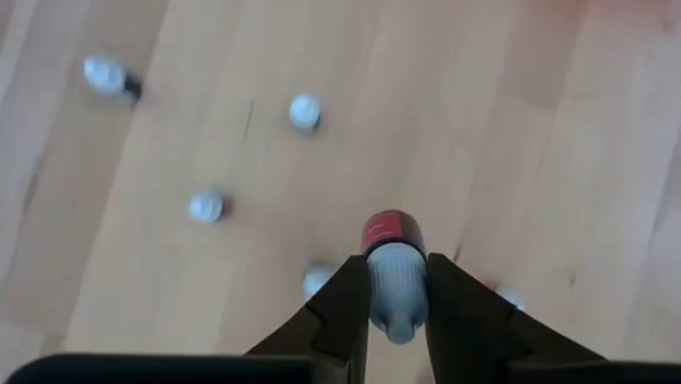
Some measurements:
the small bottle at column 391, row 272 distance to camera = 0.098 metres
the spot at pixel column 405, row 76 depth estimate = 0.290 metres
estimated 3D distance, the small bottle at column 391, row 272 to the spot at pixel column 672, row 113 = 0.330 metres
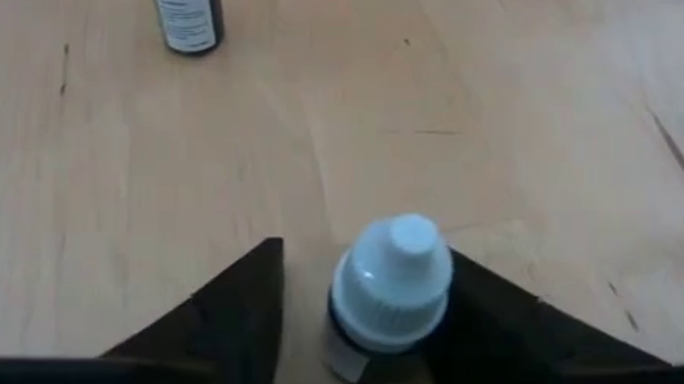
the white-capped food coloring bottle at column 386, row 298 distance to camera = 0.073 metres
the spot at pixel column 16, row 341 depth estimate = 0.096 metres
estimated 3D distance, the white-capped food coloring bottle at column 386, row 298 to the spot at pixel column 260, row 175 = 0.059 metres
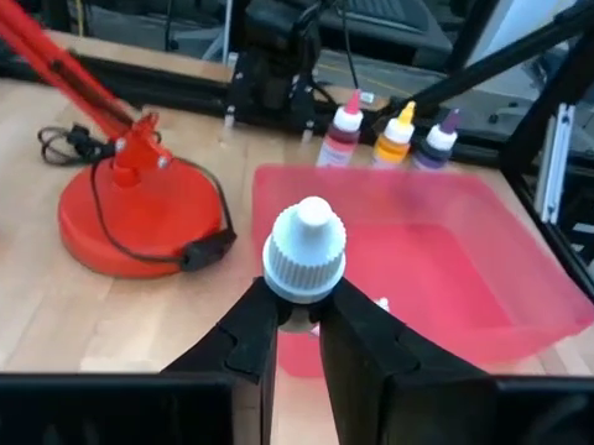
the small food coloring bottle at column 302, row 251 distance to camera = 0.079 metres
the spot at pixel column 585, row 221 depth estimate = 0.665 metres
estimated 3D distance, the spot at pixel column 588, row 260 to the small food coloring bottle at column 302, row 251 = 0.803 metres
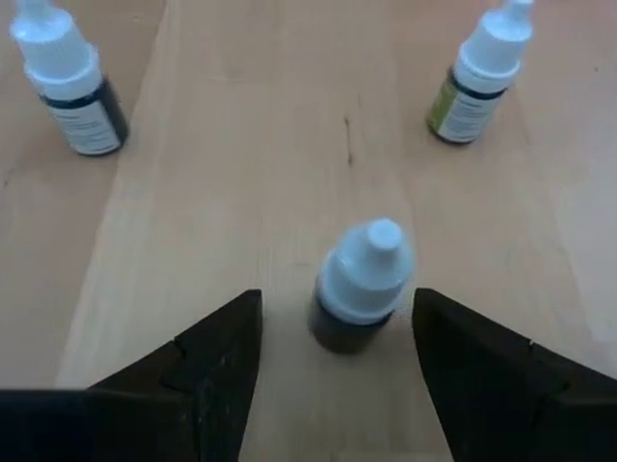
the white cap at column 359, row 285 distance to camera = 0.079 metres
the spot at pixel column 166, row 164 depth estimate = 0.133 metres
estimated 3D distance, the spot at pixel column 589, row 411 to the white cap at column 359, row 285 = 0.040 metres
